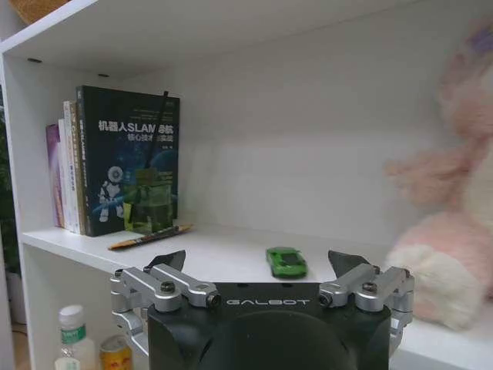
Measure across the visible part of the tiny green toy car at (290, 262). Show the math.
True size ≈ 4.1 cm
Edges: (268, 262), (305, 262)
Apparent size = 305 - 268 = 37 px
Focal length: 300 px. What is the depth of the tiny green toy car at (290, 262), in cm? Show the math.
Distance = focal length * true size / apparent size = 300 * 4.1 / 37 = 33.2 cm
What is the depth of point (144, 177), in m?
0.522
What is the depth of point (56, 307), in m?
0.616
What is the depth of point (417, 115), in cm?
37.9
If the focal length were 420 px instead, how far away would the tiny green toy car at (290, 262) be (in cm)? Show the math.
Distance = focal length * true size / apparent size = 420 * 4.1 / 37 = 46.5 cm
